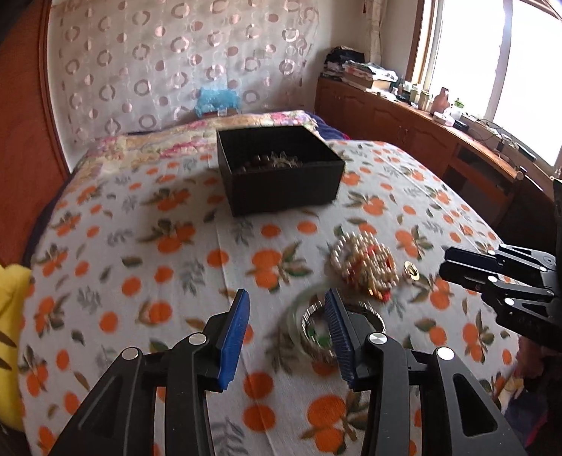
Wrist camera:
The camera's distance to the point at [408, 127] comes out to 1.2 m.
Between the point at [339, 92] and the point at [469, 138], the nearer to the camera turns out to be the point at [469, 138].
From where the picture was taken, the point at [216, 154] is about 0.4 m away.
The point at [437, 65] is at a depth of 1.3 m.
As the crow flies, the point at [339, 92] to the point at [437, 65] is 1.0 m.
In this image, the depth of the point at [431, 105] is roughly 1.3 m.
